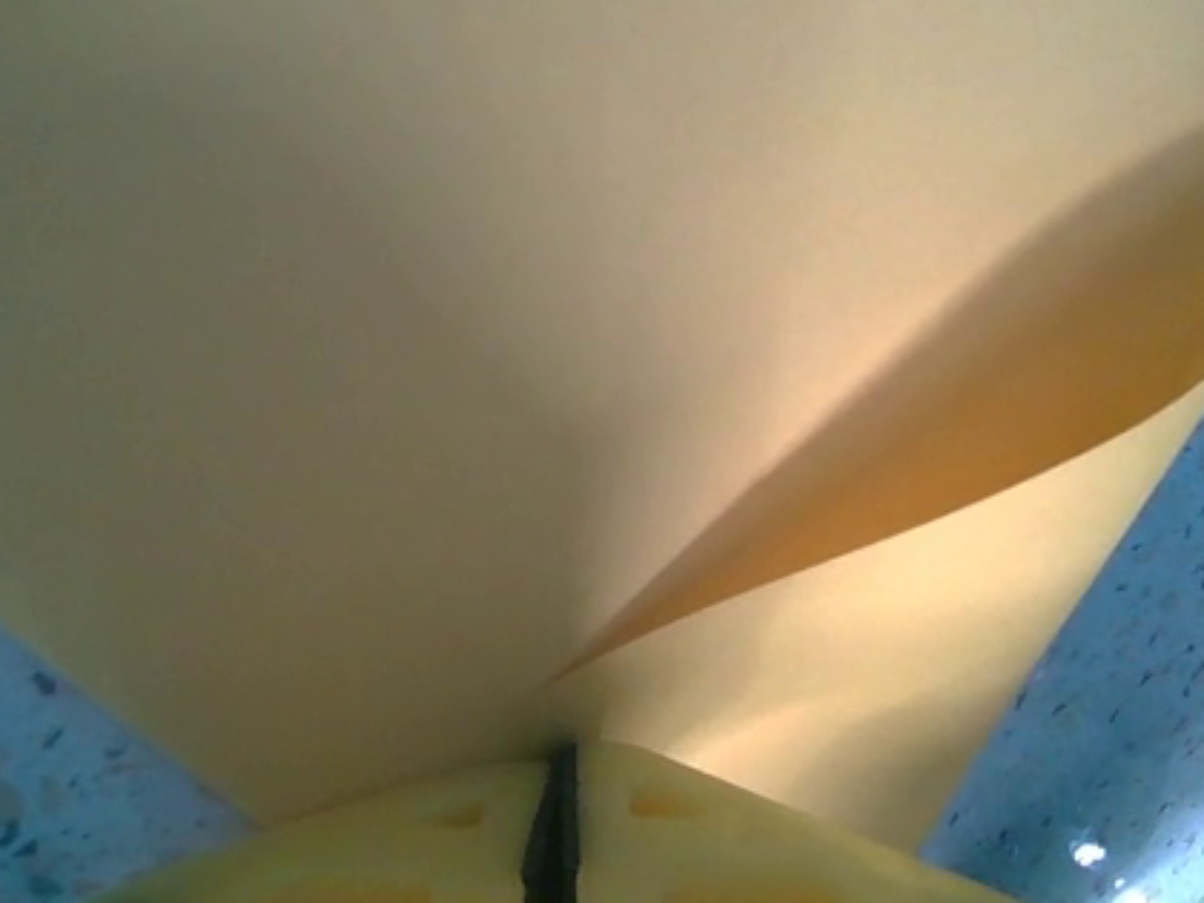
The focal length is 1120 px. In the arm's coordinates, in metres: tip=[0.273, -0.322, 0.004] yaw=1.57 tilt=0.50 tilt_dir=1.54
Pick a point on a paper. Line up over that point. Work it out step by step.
Paper: at (405, 207)
Where the gripper would land: (545, 795)
Error right in the image ≈ -0.010 m
Error up in the image ≈ 0.053 m
Image right, in the arm's axes = (cos(yaw), sin(yaw)) = (cos(1.57), sin(1.57)) = (0.001, 1.000)
Image up, in the arm's axes = (-sin(yaw), cos(yaw)) = (-1.000, 0.001)
Move = error right × image right + error up × image up = -0.010 × (0.001, 1.000) + 0.053 × (-1.000, 0.001) = (-0.053, -0.010) m
New position = tip + move = (0.273, -0.322) + (-0.053, -0.010) = (0.220, -0.332) m
Length of the move = √((-0.053)² + (-0.010)²) = 0.054 m
Lined up to begin with (within 0.02 m)? 0.054 ≥ 0.02, so no
